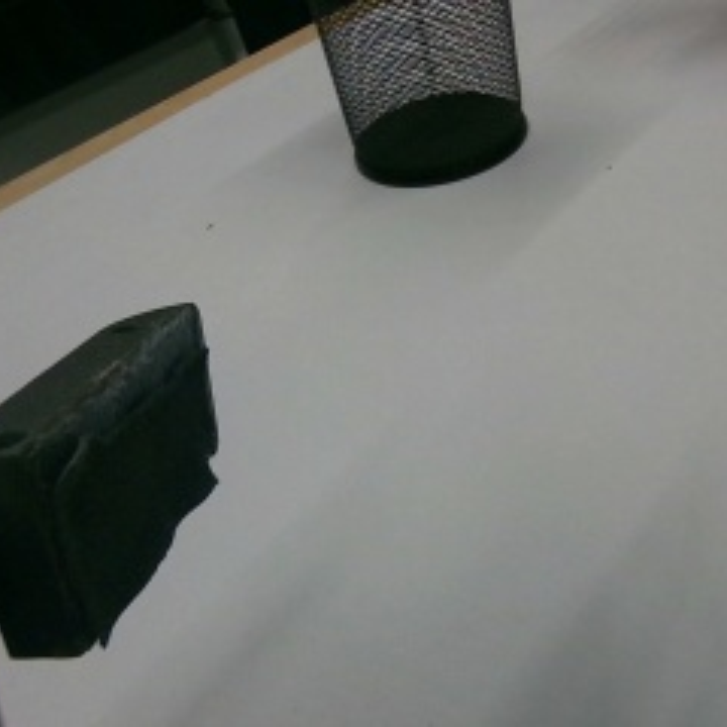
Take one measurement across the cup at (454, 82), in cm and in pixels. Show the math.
True span ≈ 7.5 cm
Opposite edges: (341, 97), (515, 74)
Apparent span = √((515 - 341)² + (97 - 74)²) = 176 px
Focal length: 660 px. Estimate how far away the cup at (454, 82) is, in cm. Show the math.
Distance = focal length · true span / apparent span = 660 · 7.5 / 176 = 28.1 cm
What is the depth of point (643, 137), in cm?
28.7
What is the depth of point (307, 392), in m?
0.210
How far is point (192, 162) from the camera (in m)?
0.360
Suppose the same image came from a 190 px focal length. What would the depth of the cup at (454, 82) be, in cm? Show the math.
Distance = focal length · true span / apparent span = 190 · 7.5 / 176 = 8.1 cm
